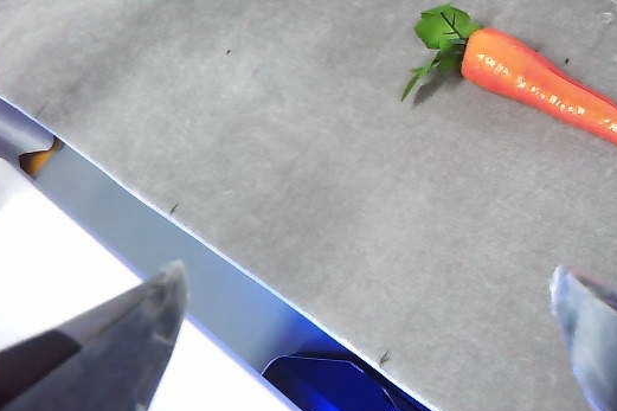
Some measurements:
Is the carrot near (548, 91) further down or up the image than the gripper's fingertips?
up
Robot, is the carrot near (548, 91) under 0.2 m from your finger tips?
no
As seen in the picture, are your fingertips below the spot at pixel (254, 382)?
no
